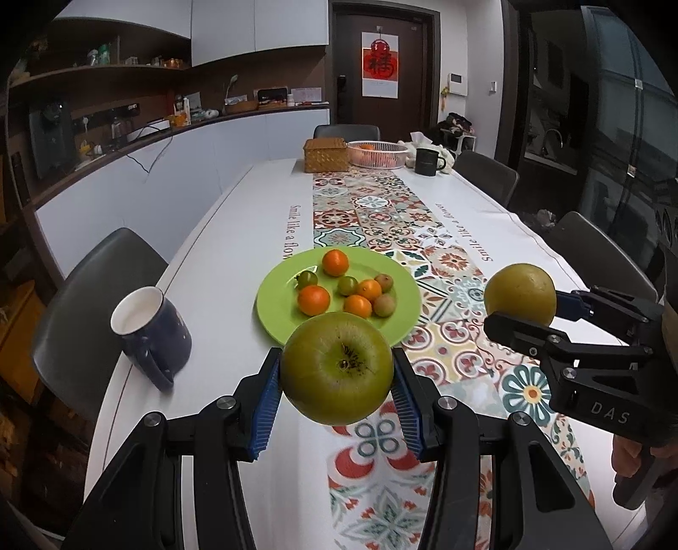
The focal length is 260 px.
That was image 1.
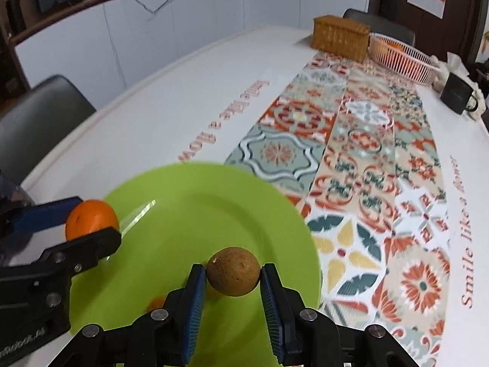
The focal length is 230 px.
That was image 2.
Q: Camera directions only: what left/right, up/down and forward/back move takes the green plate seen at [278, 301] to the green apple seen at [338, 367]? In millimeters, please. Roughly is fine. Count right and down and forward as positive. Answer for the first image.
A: 78, 13, -245
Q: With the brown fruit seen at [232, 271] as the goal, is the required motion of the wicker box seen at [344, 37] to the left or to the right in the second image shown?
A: left
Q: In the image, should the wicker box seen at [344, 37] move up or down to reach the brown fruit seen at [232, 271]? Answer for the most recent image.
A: down
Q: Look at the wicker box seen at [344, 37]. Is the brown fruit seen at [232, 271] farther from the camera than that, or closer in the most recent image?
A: closer
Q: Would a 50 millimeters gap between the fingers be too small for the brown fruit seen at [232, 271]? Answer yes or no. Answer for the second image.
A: No.
